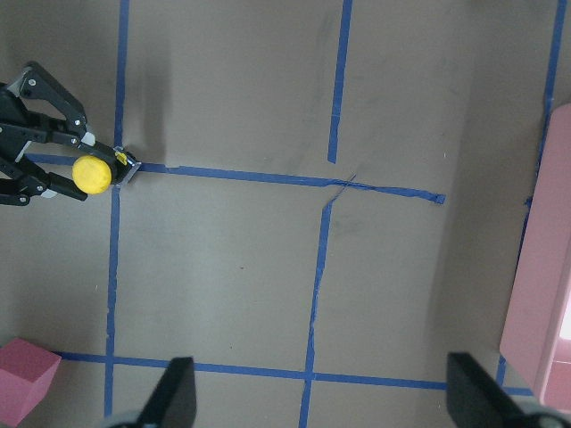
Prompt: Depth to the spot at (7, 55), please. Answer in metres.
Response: around 0.453 m

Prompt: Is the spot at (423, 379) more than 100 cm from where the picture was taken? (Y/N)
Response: N

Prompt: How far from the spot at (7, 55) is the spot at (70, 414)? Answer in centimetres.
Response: around 42.9 cm

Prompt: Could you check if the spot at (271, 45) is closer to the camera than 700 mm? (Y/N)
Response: Y

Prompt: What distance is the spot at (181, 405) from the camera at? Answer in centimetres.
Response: around 12.9 cm

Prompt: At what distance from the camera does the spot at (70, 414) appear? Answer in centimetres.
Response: around 51.1 cm

